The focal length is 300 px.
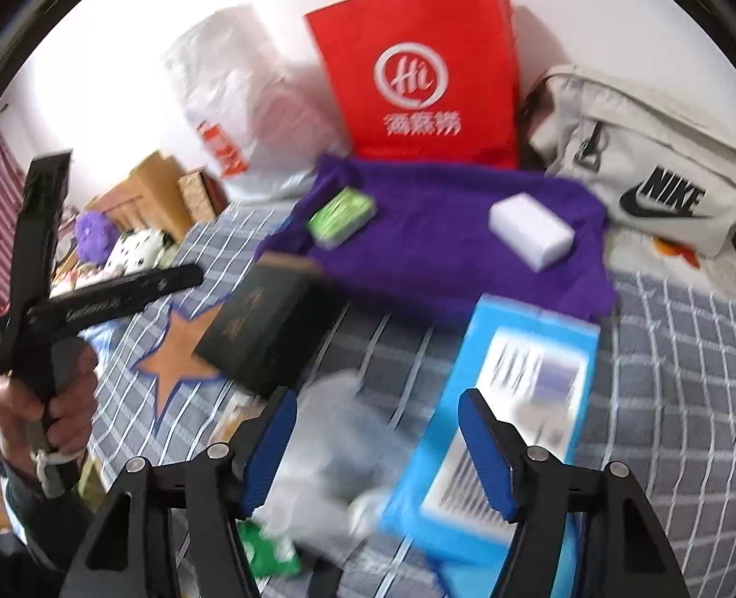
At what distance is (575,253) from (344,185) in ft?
0.994

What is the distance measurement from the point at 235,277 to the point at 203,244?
140 mm

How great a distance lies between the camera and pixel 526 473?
0.204 feet

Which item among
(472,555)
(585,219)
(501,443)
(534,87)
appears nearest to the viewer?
(501,443)

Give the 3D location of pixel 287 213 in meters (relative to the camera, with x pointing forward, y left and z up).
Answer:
(0.428, 0.121, 0.129)

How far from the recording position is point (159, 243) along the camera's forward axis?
1005mm

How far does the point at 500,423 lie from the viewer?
0.272 feet

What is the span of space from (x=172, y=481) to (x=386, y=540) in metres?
0.166

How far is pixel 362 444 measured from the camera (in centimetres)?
20.7

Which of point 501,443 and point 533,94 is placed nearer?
point 501,443

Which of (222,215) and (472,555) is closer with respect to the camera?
(472,555)

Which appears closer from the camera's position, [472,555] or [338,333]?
[472,555]

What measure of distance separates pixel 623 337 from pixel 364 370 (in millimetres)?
233

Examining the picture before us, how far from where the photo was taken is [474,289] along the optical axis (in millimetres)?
261

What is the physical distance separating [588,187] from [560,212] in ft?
0.176

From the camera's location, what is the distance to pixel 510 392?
148 millimetres

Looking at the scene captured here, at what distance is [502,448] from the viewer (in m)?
0.071

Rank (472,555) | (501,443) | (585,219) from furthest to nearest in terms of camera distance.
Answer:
1. (585,219)
2. (472,555)
3. (501,443)

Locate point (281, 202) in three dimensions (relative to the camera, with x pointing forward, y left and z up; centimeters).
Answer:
(45.1, 13.8, 15.5)

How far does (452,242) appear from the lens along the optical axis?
0.995 feet

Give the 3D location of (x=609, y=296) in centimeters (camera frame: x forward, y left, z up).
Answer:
(18.6, -19.6, 0.5)

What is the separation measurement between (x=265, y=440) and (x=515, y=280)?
25.0cm

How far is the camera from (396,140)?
35.9 centimetres
